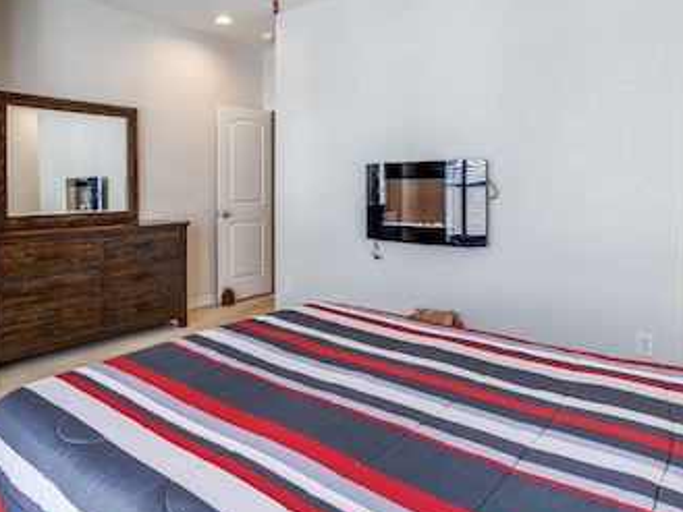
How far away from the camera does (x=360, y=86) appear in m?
3.90

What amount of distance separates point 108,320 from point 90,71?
77.4 inches

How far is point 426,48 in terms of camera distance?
3.59 metres

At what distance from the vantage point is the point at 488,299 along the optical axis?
356 centimetres

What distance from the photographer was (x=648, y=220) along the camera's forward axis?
9.81ft

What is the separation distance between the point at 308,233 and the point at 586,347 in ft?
6.79

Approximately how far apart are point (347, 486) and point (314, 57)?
11.9 ft

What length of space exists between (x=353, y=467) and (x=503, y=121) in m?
2.71

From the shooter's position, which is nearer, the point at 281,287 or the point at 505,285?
the point at 505,285

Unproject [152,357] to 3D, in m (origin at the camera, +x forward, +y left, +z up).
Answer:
(1.77, 0.64, -0.33)

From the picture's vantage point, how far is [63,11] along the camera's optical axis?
146 inches

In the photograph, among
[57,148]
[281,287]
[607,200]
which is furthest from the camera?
[281,287]

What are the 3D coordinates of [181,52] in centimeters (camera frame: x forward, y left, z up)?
(461, 149, 188)

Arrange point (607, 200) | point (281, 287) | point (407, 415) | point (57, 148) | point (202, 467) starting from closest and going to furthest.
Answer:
point (202, 467), point (407, 415), point (607, 200), point (57, 148), point (281, 287)

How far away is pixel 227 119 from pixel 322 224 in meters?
1.64

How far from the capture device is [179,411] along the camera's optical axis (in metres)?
1.39

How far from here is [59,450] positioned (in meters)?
1.20

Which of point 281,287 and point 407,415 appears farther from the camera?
point 281,287

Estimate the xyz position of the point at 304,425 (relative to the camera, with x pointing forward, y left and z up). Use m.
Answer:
(1.35, 0.10, -0.40)

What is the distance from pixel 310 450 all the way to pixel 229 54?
472 cm

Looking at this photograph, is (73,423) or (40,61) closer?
(73,423)

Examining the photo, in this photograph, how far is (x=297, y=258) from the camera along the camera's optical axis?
4405 mm

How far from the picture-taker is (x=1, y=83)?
11.3 feet
